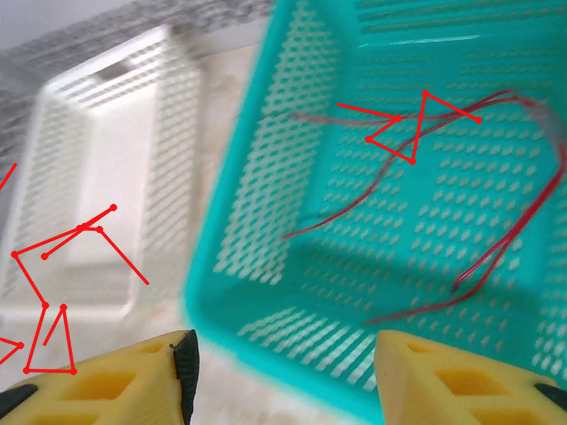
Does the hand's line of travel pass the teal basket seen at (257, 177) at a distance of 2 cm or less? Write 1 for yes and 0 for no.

0

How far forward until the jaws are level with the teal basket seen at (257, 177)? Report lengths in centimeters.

approximately 21.0 cm

